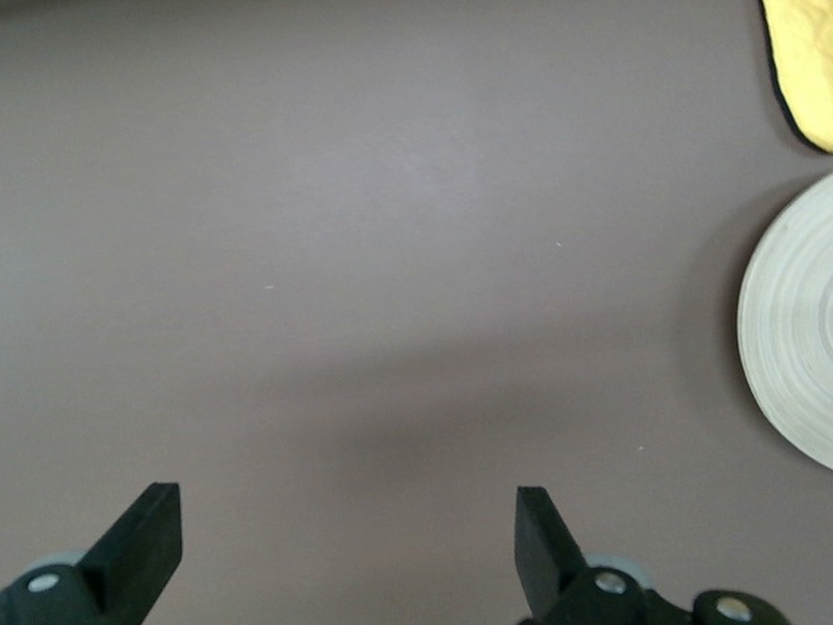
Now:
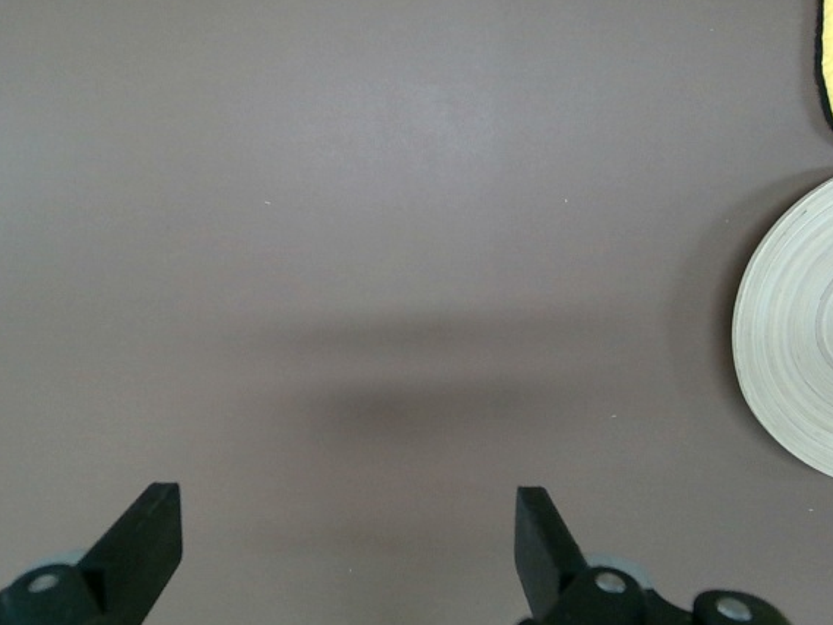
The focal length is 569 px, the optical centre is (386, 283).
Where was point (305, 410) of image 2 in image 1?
[333, 485]
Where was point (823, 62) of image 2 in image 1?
[779, 80]
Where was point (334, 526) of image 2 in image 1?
[379, 598]
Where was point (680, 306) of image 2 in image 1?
[685, 330]
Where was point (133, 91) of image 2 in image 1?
[126, 198]
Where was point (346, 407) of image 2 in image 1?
[374, 477]
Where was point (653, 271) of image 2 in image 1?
[654, 299]
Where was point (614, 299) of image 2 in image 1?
[620, 332]
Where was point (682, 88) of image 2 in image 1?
[652, 122]
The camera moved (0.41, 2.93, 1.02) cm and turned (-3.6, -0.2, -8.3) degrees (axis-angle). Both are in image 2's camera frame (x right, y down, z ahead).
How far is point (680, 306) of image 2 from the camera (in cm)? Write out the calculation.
In image 1: (685, 330)
Lens distortion: small
Without the rotation = (685, 330) rotated by (3.6, 0.2, 8.3) degrees = (679, 337)
Shift in y = 337 - 306 = 31 px
Pixels from centre = 337 - 283 = 54 px
Depth = (focal length · move down - pixels from centre · move ahead) / shift = (569 · 2.93 - 54 · 1.02) / 31 = (1667.17 - 55.08) / 31 = 1612.09 / 31 = 52.0 cm
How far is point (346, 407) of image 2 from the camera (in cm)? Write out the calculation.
In image 1: (374, 477)
Lens distortion: small
Without the rotation = (374, 477) rotated by (3.6, 0.2, 8.3) degrees = (351, 434)
Shift in y = 434 - 407 = 27 px
Pixels from centre = 434 - 283 = 151 px
Depth = (focal length · move down - pixels from centre · move ahead) / shift = (569 · 2.93 - 151 · 1.02) / 27 = (1667.17 - 154.02) / 27 = 1513.15 / 27 = 56.0 cm
